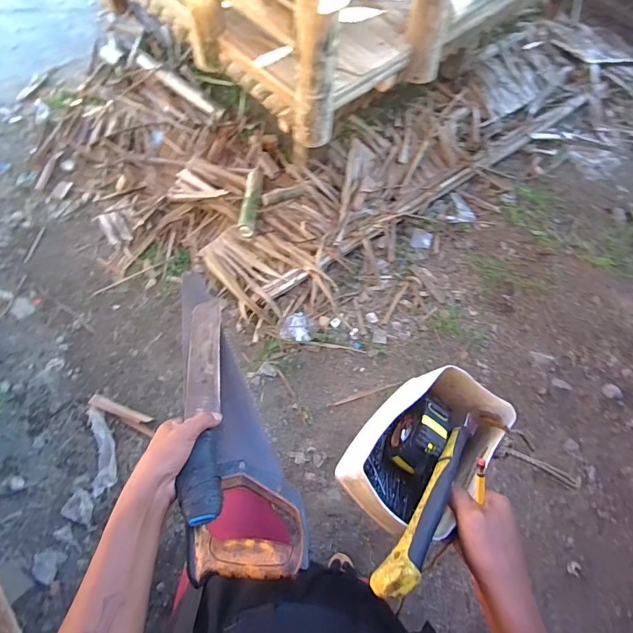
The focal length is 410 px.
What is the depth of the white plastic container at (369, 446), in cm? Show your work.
Opposite edges: (477, 381), (373, 520)
Real size ~ 20.8 cm
Size in pixels = sqrt((477 - 373)**2 + (520 - 381)**2) = 174 px
Depth = focal length * real size / size in pixels = 410 * 20.8 / 174 = 49.0 cm
